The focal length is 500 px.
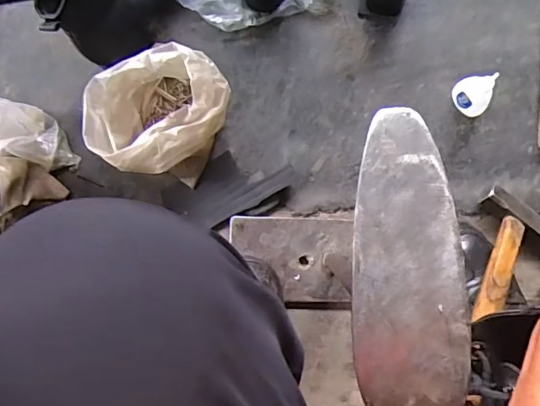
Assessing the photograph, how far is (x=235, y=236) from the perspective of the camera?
579 millimetres

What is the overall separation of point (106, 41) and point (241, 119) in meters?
0.169

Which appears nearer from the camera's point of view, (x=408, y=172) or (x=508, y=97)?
(x=408, y=172)

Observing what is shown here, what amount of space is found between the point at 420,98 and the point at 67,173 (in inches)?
16.60

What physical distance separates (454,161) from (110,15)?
0.418 meters

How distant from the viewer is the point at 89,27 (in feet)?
1.698

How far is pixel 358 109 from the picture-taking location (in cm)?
58.2

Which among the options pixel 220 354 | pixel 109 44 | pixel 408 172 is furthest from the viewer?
pixel 109 44

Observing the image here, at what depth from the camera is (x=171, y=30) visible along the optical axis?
585 millimetres

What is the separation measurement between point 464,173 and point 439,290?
371 millimetres

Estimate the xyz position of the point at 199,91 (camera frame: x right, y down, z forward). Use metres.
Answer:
(-0.072, -0.112, 0.500)

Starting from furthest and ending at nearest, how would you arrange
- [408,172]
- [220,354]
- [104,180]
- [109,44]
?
[104,180], [109,44], [408,172], [220,354]

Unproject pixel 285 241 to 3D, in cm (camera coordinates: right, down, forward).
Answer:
(1.9, 4.5, 57.8)

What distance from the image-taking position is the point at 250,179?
58.0 centimetres

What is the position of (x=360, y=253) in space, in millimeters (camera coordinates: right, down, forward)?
(44, 24, 241)

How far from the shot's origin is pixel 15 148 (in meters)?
0.528

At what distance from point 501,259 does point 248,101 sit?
0.326 m

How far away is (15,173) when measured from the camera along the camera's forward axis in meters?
0.529

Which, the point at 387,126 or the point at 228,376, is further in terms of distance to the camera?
the point at 387,126

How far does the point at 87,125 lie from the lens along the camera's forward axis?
51.8cm

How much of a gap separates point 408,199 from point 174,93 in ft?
1.312

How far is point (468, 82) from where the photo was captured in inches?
21.09
